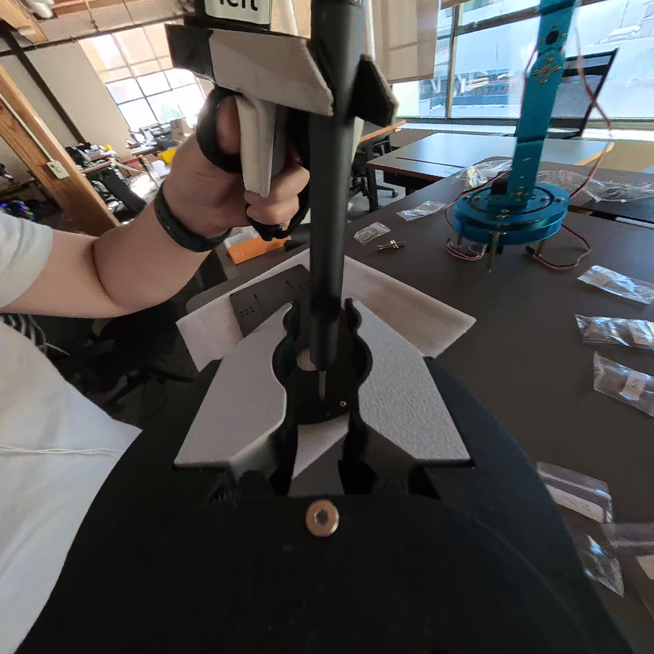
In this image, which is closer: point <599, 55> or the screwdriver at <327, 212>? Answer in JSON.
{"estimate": "screwdriver at <327, 212>"}
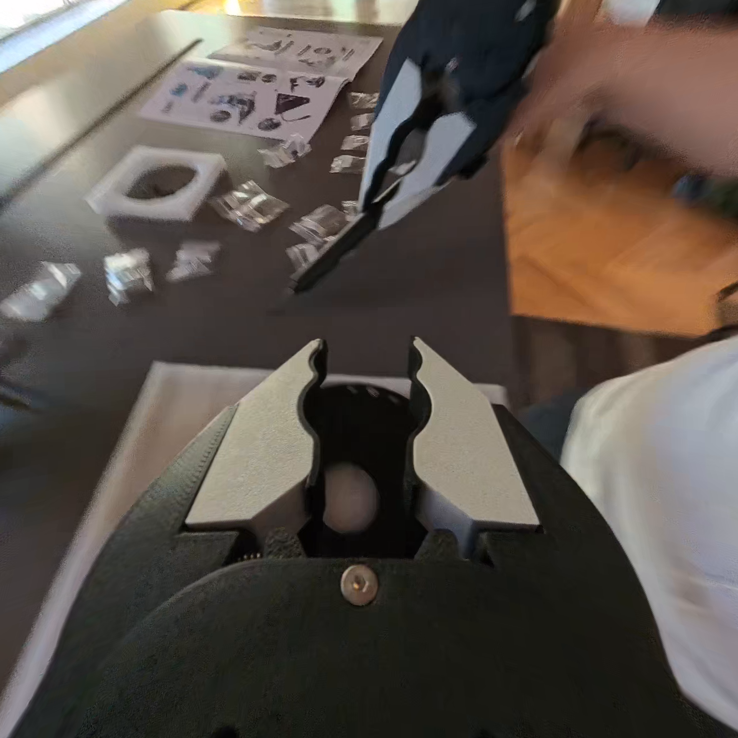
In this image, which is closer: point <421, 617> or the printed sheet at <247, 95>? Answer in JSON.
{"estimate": "point <421, 617>"}
